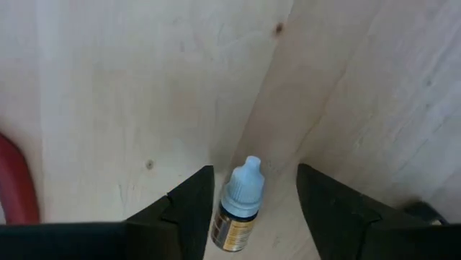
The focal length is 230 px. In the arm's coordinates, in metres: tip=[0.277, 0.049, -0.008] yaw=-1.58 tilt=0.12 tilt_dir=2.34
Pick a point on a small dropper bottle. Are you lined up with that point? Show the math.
Small dropper bottle: pixel (239, 206)
Where the gripper would land: (254, 173)
Gap right in the picture ≈ -0.005 m
Gap up in the picture ≈ -0.001 m
Picture right, in the arm's axes = (cos(yaw), sin(yaw)) = (cos(-1.58), sin(-1.58)) = (-0.009, -1.000)
Picture up, in the arm's axes = (-sin(yaw), cos(yaw)) = (1.000, -0.009)
Move = gap right × picture right + gap up × picture up = -0.005 × (-0.009, -1.000) + (-0.001) × (1.000, -0.009) = (-0.001, 0.005) m
New position = tip + move = (0.277, 0.049) + (-0.001, 0.005) = (0.276, 0.054) m
Length of the move = √((-0.001)² + 0.005²) = 0.005 m
Lined up (within 0.02 m)? 0.005 < 0.02, so yes
